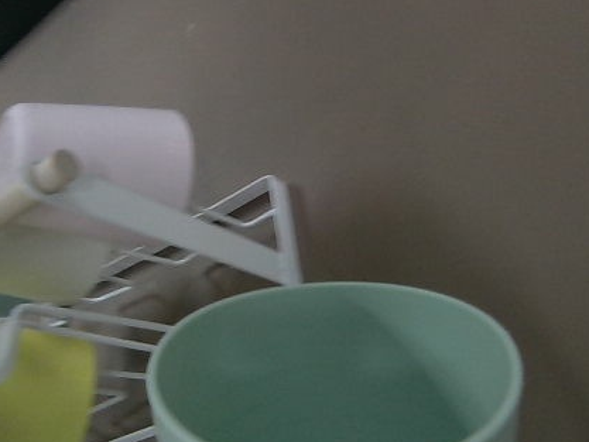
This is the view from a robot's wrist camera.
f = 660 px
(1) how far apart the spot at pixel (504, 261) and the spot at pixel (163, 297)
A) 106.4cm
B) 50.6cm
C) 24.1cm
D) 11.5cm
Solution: C)
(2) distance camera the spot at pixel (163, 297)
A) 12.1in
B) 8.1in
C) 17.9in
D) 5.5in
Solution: C)
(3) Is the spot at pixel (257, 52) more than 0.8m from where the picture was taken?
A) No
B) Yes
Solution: A)
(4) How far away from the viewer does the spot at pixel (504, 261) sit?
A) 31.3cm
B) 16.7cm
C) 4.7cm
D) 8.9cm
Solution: A)
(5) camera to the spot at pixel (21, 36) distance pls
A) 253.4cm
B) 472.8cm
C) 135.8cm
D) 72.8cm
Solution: D)
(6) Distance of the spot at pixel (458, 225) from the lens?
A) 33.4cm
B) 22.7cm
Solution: A)
